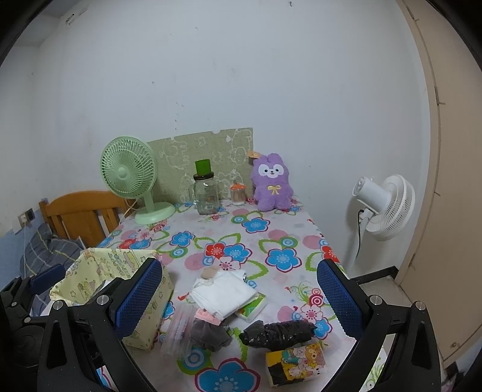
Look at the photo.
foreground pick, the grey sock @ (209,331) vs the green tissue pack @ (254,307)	grey sock
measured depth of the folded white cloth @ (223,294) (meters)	0.251
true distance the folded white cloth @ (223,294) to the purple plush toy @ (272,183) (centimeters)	44.9
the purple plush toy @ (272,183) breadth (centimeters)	12.8
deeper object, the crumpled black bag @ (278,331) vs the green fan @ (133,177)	green fan
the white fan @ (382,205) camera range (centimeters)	57.4
